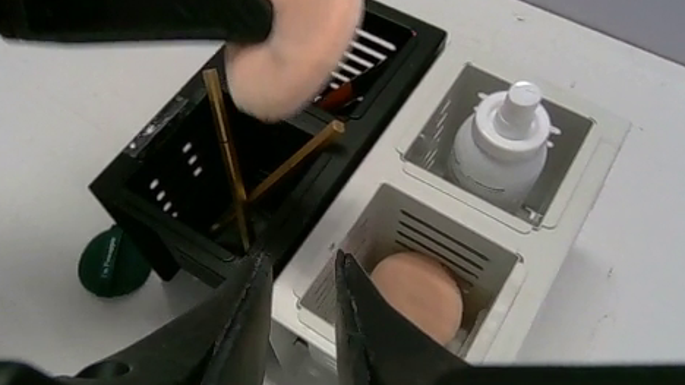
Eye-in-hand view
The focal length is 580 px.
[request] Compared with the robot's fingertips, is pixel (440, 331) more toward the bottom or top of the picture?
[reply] Bottom
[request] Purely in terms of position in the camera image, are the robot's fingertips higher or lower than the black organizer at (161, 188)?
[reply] Lower
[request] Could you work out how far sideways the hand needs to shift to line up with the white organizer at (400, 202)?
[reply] Right: 1.7 inches
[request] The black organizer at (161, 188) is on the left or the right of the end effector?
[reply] Left
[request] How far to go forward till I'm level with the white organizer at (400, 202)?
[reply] Roughly 4.0 inches
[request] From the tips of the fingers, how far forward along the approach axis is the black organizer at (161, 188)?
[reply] Roughly 4.9 inches
